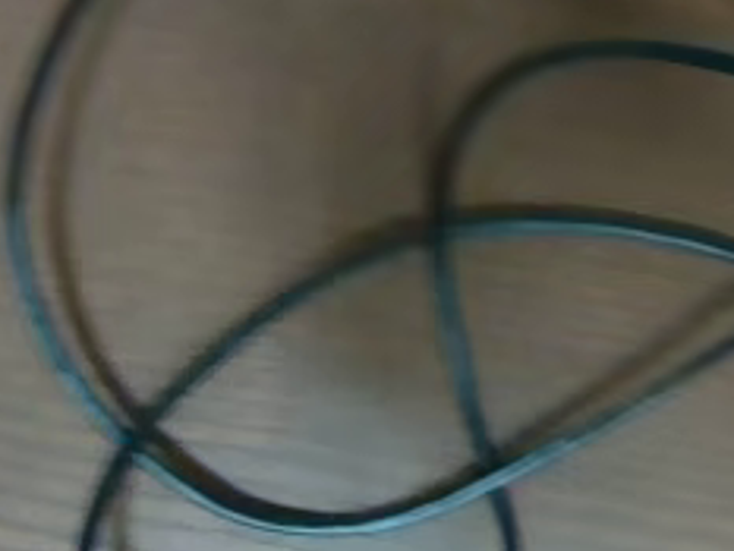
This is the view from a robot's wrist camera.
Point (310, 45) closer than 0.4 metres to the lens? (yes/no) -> Yes.
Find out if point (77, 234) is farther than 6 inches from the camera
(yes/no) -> Yes.
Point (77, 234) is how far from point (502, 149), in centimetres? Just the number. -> 10.8
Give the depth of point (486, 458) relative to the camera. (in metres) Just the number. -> 0.256
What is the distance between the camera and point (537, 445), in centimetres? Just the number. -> 25.7
